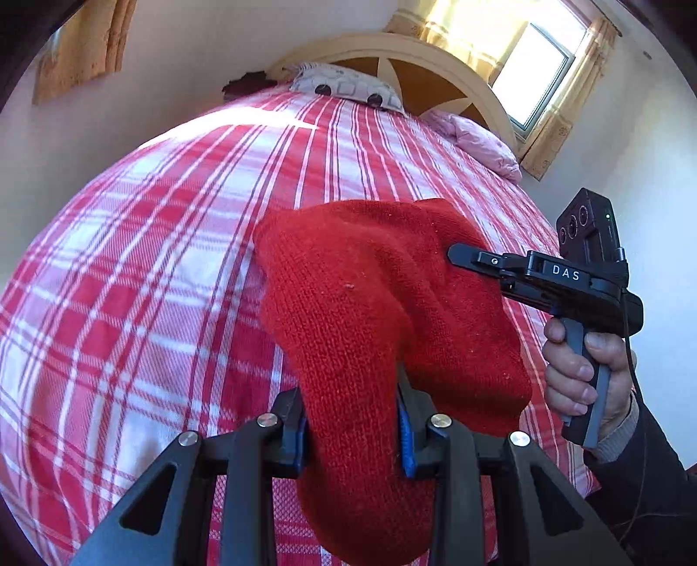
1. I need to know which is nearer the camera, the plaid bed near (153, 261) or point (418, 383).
The closer one is point (418, 383).
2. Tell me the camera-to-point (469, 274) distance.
Roughly 18.7 cm from the viewpoint.
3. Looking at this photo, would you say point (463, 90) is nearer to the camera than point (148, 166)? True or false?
false
